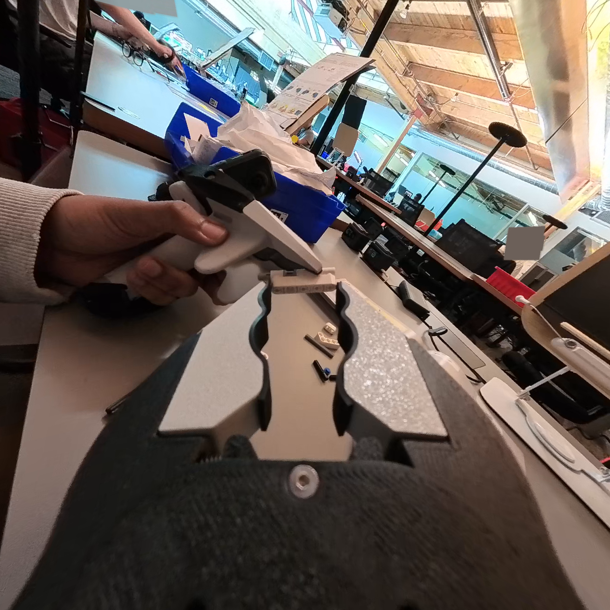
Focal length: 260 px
between the point at 552,86 and the point at 486,596 which is further from camera -> point at 552,86
What is the depth value of the point at 10,12 (meters)? Number only. -> 1.13
Of the point at 579,90 and the point at 204,12, which lies nearer to the camera? -> point at 579,90
